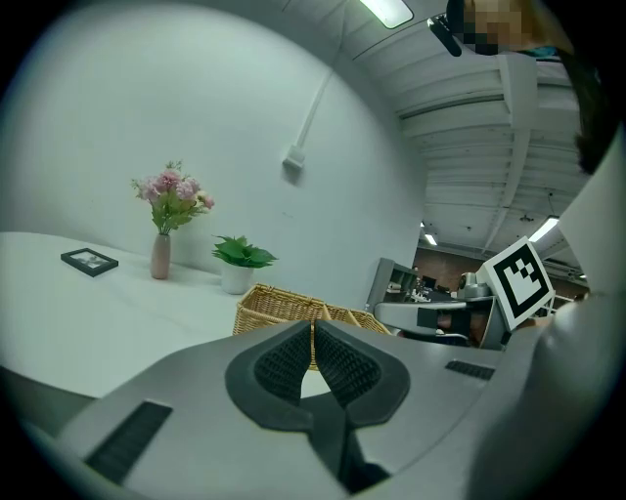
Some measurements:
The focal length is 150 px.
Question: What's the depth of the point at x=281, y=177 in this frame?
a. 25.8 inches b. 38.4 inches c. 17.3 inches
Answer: a. 25.8 inches

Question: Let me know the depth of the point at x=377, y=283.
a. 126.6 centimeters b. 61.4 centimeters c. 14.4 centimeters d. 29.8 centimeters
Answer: a. 126.6 centimeters

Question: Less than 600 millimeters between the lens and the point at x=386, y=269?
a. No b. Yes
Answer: a. No

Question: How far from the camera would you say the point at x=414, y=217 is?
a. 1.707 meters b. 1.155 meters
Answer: a. 1.707 meters

